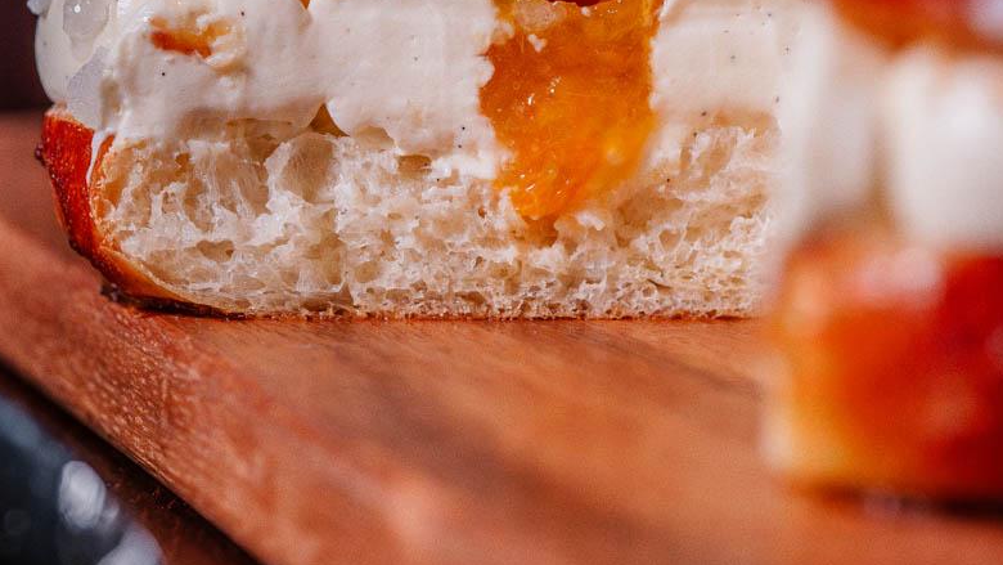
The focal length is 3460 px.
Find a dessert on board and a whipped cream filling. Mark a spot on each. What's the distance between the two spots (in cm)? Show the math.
Dessert on board: pixel (451, 30), depth ≈ 40.0 cm
Whipped cream filling: pixel (390, 37), depth ≈ 40.0 cm
Gap across the image ≈ 0.7 cm
Depth gap = 40.0 - 40.0 = 0.0 cm
Total distance = √(gap across the image² + depth gap²) = √(0.7² + 0.0²) = 0.7 cm
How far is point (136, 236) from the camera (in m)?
0.398
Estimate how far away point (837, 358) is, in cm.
30.4
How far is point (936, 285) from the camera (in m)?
0.301
